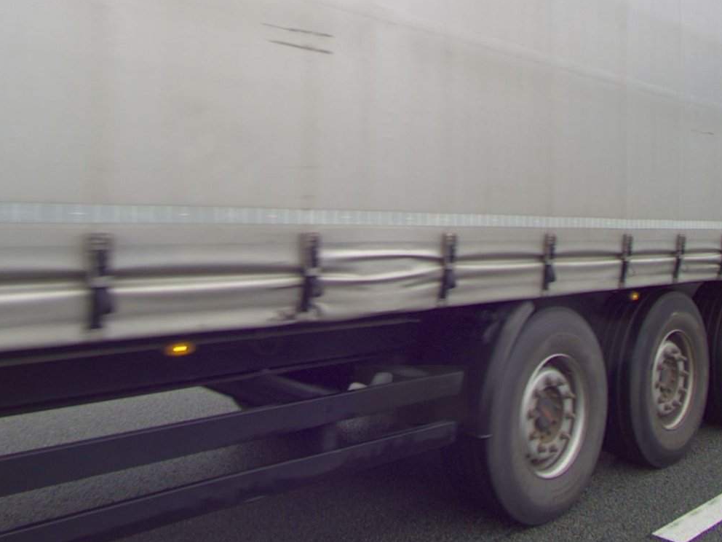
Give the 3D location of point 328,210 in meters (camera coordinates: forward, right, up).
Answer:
(2.40, -0.11, 0.20)

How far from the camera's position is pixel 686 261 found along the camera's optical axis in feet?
14.5

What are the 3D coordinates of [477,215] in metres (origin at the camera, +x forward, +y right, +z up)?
(2.96, 0.47, 0.22)

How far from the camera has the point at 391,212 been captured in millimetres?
2590

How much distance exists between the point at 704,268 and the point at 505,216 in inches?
84.3

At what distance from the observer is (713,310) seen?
508 cm

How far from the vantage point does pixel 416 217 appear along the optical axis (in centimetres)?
268

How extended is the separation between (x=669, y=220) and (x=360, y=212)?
2.44 m

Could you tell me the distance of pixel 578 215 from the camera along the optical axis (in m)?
3.52

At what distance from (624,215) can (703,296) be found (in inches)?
57.0

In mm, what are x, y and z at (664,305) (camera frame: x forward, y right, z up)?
(4352, 1789, -188)

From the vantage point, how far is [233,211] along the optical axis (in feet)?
7.12

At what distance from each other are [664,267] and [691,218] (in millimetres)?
407

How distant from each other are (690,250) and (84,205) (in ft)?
12.2

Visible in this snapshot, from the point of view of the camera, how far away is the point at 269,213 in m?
2.26

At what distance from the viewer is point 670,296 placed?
4498 millimetres

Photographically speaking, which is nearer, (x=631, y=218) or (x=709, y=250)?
(x=631, y=218)

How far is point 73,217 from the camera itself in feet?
6.19

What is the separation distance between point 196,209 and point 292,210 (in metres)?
0.32
